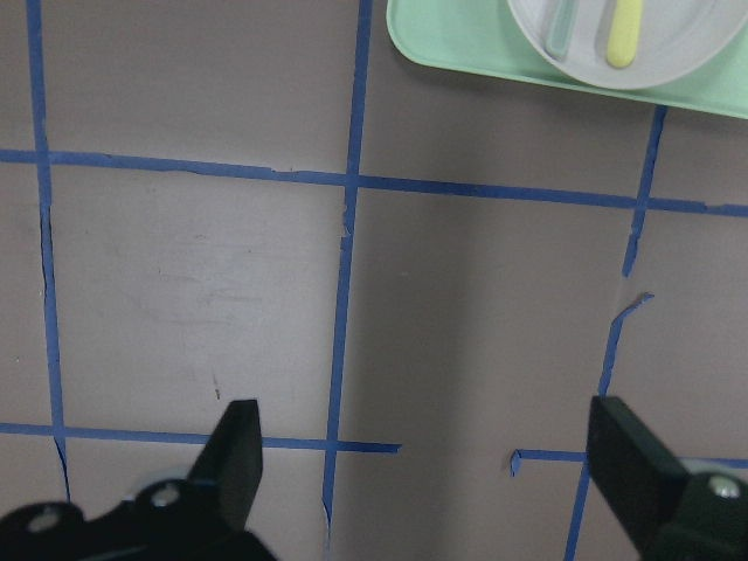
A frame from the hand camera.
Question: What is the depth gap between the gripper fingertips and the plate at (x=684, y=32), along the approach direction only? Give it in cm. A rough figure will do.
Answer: 30 cm

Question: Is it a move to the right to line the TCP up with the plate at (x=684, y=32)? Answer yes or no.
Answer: Yes

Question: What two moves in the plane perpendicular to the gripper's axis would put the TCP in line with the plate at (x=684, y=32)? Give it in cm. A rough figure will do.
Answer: Right 21 cm and up 17 cm

